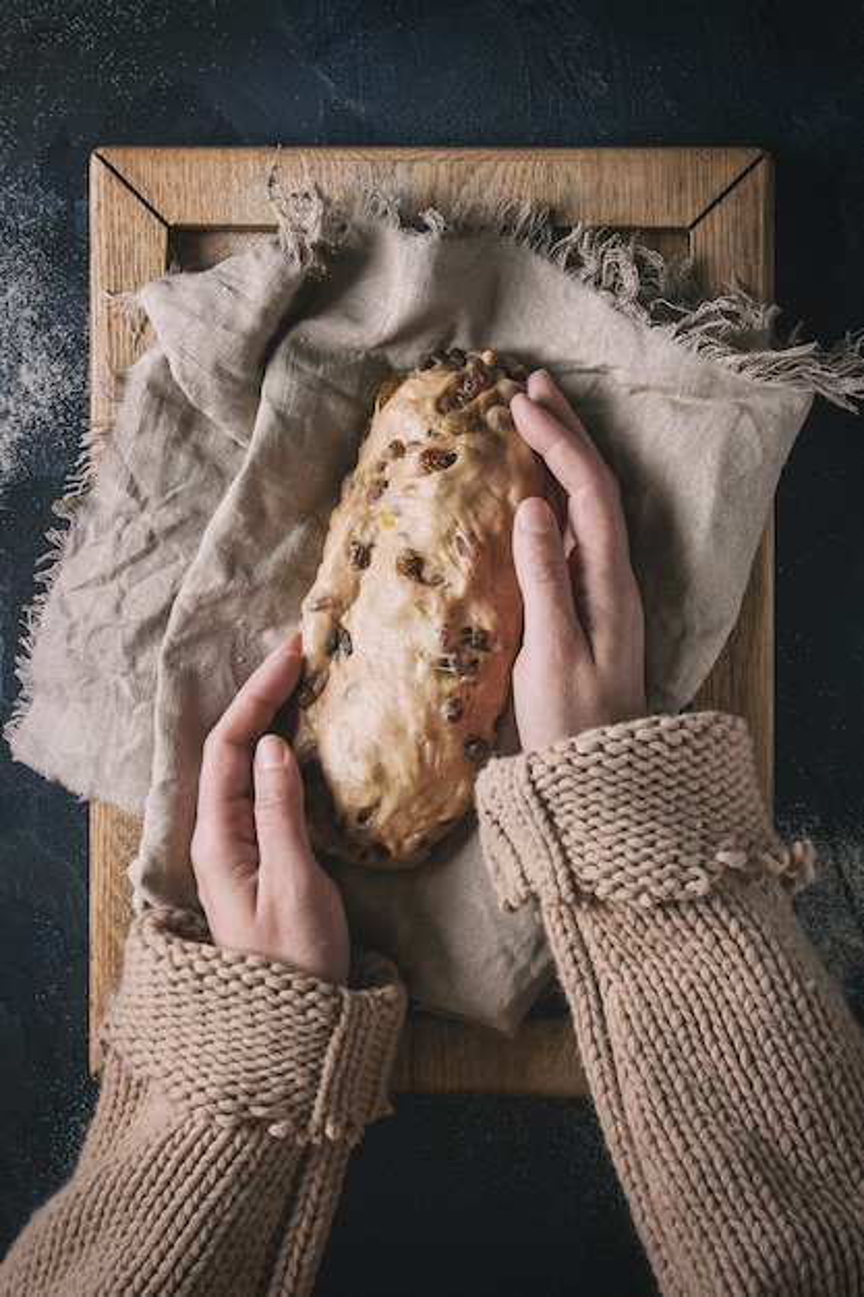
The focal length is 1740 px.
Operator: What size is the beige knit cuff seen at (630,813) along its longest edge in inches?
Robot: 4.5
Operator: Find the true width of the wooden cutting board. Use inches.
Robot: 12.1
Operator: Can you estimate how far the beige knit cuff seen at (630,813) is from the wooden cutting board seen at (556,181) in inches?
Robot: 11.3
